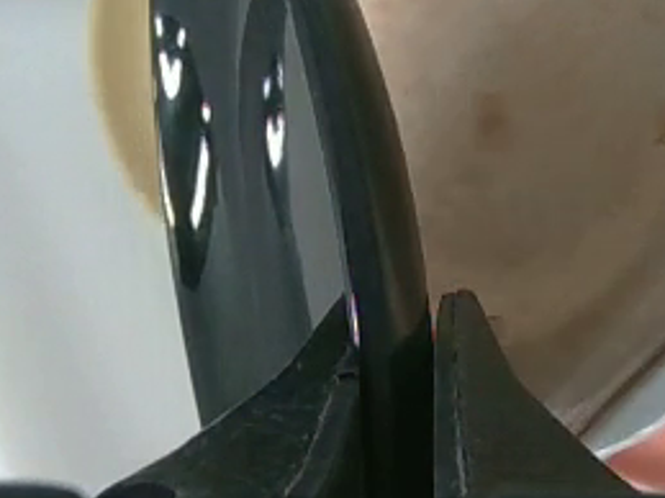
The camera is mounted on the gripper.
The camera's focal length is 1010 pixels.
The camera depth at the spot at pixel <525, 478> is 79 millimeters.
The spot at pixel <404, 306> has a depth from the camera of 119 millimeters.
A string stretched from the spot at pixel <232, 460> to the spot at pixel <301, 365> would measure 26 millimeters.
The actual distance between the spot at pixel <404, 306> and the spot at pixel <14, 21> is close to 277 millimeters.
The spot at pixel <301, 365> lies at roughly 112 millimeters from the camera.
Looking through the camera, the spot at pixel <232, 460> is about 86 millimeters away.
